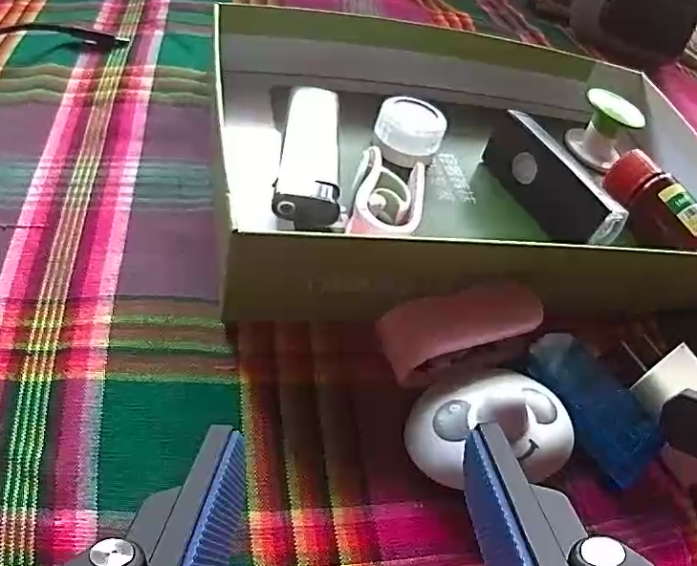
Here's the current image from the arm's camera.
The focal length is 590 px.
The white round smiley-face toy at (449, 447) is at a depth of 139 millimeters.
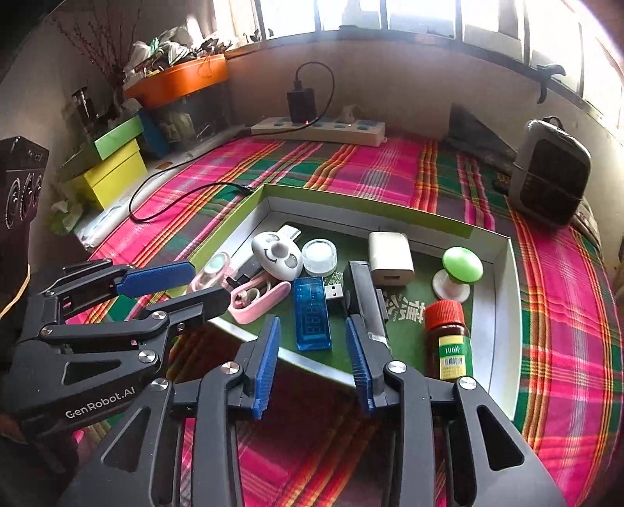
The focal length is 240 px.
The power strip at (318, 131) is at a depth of 377 millimeters.
